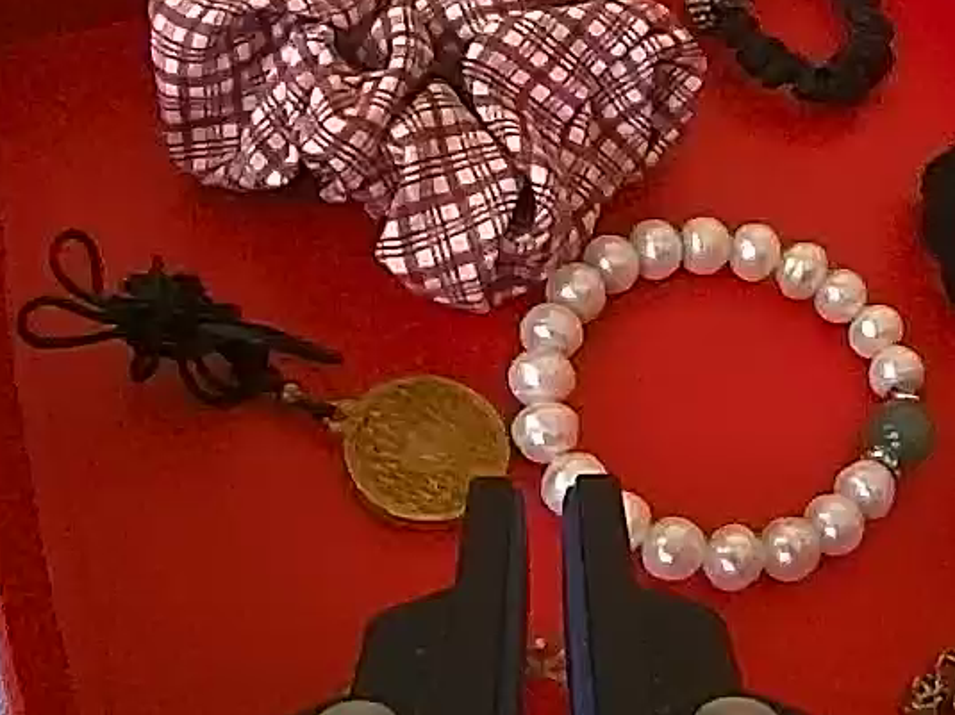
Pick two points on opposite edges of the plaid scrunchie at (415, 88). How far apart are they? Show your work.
True size ≈ 8.8 cm
Edges: (150, 28), (645, 172)
Apparent size = √((645 - 150)² + (172 - 28)²) = 516 px
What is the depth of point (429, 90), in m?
0.168
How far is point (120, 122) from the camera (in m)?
0.190
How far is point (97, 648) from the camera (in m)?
0.133
